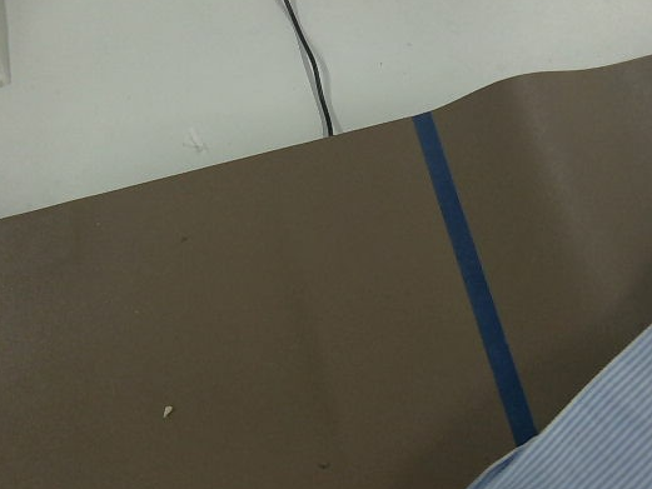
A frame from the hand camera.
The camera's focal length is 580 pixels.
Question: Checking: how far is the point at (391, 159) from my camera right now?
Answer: 0.30 m

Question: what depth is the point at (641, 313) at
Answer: 0.25 m

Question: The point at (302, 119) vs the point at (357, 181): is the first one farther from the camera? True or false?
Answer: true

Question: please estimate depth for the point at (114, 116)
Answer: 0.47 m

